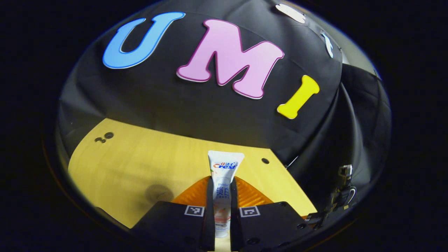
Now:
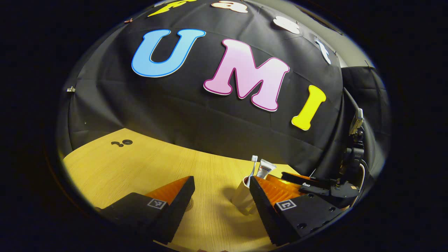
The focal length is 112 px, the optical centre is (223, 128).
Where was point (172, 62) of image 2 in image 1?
[142, 50]
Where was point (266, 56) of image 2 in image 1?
[258, 39]
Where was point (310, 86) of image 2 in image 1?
[304, 77]
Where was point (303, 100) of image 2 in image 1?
[294, 89]
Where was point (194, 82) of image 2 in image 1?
[168, 70]
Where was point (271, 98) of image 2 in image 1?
[256, 85]
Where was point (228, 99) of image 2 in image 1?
[205, 86]
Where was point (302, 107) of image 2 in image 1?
[291, 96]
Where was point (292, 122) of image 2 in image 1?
[278, 110]
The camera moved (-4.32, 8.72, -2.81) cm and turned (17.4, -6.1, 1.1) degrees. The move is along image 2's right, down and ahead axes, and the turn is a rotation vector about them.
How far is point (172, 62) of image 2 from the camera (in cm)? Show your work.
Match in image 1: (142, 50)
Lens distortion: too large to triangulate
Depth by eye ≈ 35.4 cm
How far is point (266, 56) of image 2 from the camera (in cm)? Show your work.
Match in image 1: (258, 39)
Lens distortion: too large to triangulate
Depth by eye ≈ 39.6 cm
